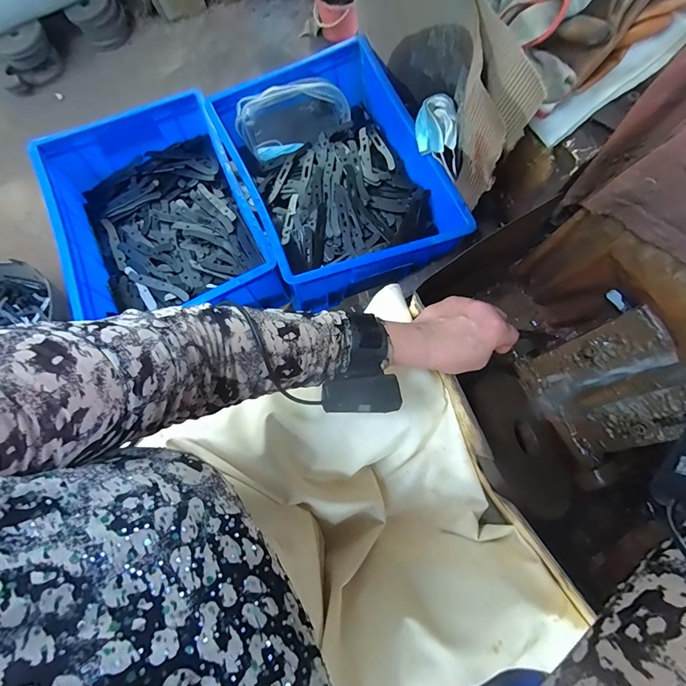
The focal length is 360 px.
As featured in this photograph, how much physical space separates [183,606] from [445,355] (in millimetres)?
286

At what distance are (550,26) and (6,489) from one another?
580 millimetres

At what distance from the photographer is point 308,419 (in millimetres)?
402

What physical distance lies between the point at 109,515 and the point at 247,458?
0.21 meters

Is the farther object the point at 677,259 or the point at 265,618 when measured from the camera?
the point at 677,259

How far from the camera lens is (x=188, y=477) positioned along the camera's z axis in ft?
0.74

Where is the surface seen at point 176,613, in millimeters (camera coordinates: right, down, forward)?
(-81, 132, 176)

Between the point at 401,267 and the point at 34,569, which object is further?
the point at 401,267

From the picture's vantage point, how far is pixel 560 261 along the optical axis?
50.6 cm

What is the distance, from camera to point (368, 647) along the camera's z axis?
0.36 meters

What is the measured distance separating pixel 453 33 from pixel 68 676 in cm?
66.3

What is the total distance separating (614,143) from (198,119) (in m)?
0.67

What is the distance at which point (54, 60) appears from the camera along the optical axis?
61.18 inches

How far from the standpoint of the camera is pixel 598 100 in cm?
40.9

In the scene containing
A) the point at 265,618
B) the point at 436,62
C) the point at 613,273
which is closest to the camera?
the point at 265,618

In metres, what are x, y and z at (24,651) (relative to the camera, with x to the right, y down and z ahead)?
(-0.121, 0.117, 0.137)

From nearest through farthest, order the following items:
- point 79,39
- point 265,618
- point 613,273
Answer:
1. point 265,618
2. point 613,273
3. point 79,39

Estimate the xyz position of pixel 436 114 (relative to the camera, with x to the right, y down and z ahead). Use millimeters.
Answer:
(141, -344, 544)

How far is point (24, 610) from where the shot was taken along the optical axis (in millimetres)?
139

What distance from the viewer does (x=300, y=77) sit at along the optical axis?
0.65 metres

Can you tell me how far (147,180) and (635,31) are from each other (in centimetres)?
75.6

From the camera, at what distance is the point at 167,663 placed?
16.1 cm

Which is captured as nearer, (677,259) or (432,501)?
(677,259)
